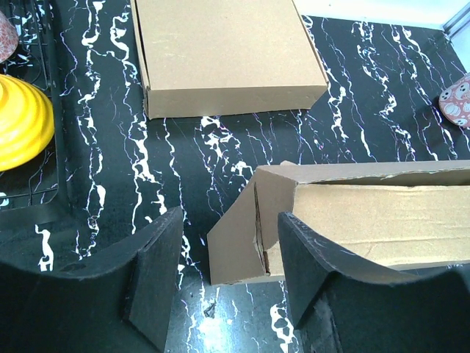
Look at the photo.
The side of the image the box at (216, 56) must move toward to reach the yellow bowl at (26, 118) is the left.
The way the yellow bowl at (26, 118) must go, vertically in the frame, to land at the box at (216, 56) is up.
